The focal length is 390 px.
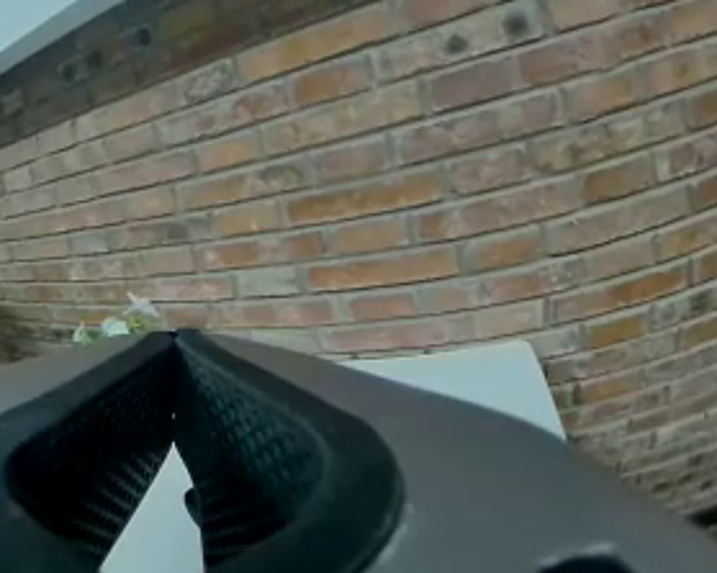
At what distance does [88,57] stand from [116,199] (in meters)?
0.28

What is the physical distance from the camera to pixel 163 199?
0.62 metres

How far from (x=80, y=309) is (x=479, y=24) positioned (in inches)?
37.38

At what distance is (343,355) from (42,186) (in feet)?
2.31

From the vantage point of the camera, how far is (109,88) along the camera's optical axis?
518 mm

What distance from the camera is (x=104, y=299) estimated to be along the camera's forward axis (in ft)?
2.44

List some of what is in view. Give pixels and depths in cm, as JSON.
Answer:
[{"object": "table", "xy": [479, 386], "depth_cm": 62.9}]

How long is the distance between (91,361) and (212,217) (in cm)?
58.5

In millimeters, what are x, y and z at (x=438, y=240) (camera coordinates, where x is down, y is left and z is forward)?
(-64, -117, 617)

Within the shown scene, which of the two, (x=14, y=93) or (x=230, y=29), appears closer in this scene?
(x=230, y=29)

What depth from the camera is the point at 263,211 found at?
2.011 feet

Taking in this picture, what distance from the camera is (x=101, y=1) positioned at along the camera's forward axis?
1.206 ft

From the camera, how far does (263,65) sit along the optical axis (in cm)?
50.0

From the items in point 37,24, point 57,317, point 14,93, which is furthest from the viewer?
point 57,317

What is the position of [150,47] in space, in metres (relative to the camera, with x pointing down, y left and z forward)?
(-0.378, 0.312, 0.482)

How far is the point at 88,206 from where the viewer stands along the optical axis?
63.9 centimetres

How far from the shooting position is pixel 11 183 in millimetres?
633

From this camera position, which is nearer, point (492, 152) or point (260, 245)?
point (492, 152)
